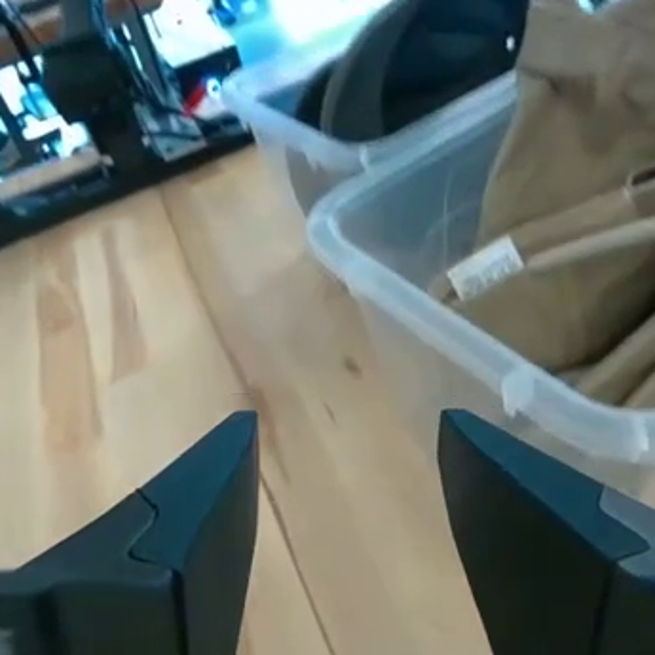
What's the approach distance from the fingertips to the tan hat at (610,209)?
14.6 cm from the fingertips.
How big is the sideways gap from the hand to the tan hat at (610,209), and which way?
10.8 cm right, roughly.
